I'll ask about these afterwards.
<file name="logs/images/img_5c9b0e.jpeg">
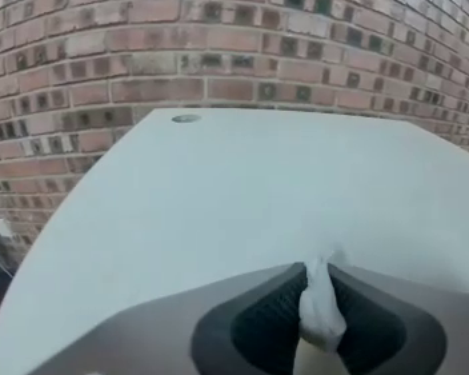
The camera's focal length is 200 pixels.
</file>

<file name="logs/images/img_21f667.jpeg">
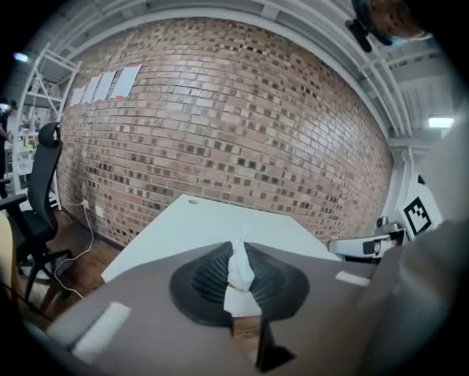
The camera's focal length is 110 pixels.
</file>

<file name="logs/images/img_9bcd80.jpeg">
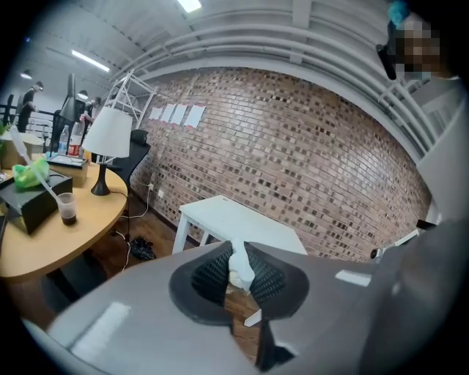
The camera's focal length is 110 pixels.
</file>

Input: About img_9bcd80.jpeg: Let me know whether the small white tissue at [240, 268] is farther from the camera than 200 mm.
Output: No
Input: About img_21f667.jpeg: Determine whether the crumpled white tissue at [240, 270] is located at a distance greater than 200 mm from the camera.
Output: No
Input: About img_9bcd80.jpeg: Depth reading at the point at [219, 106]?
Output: 1114 mm
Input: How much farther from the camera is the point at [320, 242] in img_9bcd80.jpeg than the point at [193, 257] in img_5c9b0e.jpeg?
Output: 741 mm
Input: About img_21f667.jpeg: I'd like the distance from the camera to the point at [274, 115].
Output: 642 mm
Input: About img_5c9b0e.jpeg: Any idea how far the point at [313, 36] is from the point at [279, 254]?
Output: 515 mm
